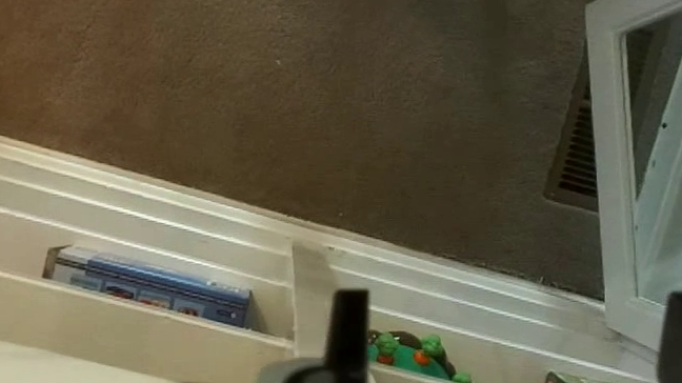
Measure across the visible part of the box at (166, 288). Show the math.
Physical size ≈ 20.2 cm
Opposite edges: (46, 258), (248, 309)
Size in pixels = √((248 − 46)² + (309 − 258)²) = 208 px
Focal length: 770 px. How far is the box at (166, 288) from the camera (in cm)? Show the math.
Depth = focal length × physical size / size in pixels = 770 × 20.2 / 208 = 74.8 cm
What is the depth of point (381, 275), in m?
1.182
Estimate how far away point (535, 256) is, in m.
1.284
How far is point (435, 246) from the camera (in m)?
1.264
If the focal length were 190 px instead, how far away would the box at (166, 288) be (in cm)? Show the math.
Depth = focal length × physical size / size in pixels = 190 × 20.2 / 208 = 18.5 cm
